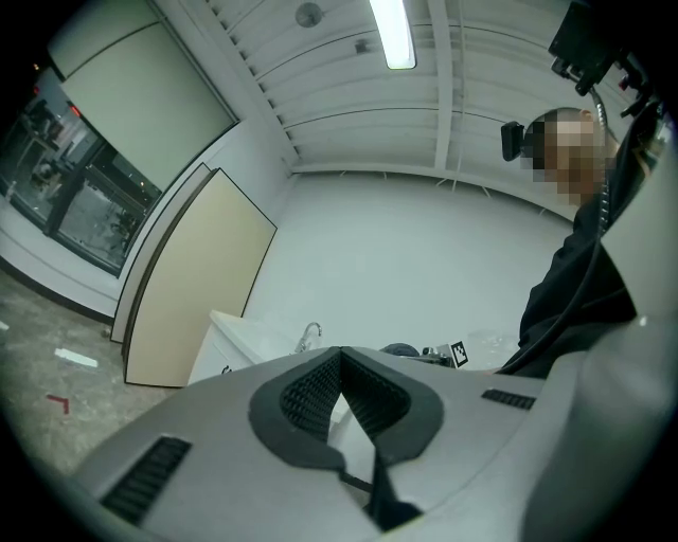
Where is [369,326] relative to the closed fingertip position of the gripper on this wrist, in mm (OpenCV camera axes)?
(209, 357, 999)

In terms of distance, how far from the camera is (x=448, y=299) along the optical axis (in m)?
1.029

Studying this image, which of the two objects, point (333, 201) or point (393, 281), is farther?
point (333, 201)

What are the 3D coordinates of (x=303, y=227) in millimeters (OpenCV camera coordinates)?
(-406, -491, 1764)

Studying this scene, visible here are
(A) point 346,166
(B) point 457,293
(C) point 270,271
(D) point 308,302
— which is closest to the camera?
(B) point 457,293

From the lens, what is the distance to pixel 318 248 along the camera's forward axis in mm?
1562

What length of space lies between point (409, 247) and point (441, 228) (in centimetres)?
38.3

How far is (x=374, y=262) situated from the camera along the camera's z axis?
1.332 metres

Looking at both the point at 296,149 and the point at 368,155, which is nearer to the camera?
the point at 368,155

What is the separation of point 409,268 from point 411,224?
1.531ft

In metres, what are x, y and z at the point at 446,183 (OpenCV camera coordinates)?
(1.259, -1.017, 1.536)

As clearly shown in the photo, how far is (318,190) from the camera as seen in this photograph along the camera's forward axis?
2032mm

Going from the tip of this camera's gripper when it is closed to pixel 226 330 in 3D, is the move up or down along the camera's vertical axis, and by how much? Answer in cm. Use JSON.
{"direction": "down", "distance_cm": 31.8}

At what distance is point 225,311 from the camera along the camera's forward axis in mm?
1285

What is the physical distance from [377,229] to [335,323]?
37.10 inches

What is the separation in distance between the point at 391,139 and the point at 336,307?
1.862 m

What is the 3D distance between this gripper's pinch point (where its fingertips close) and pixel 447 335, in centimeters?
116.6

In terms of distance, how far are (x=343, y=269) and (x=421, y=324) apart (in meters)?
0.751

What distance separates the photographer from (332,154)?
1.952 meters

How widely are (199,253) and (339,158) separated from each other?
2.053m

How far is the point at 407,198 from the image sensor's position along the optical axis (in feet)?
5.148

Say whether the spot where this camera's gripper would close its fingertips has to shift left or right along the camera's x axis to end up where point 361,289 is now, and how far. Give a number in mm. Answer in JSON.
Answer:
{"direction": "right", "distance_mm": 171}

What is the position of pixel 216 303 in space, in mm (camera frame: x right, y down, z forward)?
(-1095, 298, 1212)

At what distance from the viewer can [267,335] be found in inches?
50.26

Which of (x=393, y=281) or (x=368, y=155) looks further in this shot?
(x=368, y=155)

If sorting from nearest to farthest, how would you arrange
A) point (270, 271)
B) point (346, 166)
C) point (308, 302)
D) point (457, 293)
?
point (457, 293) → point (308, 302) → point (270, 271) → point (346, 166)

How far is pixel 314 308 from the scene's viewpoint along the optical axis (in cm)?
128.8
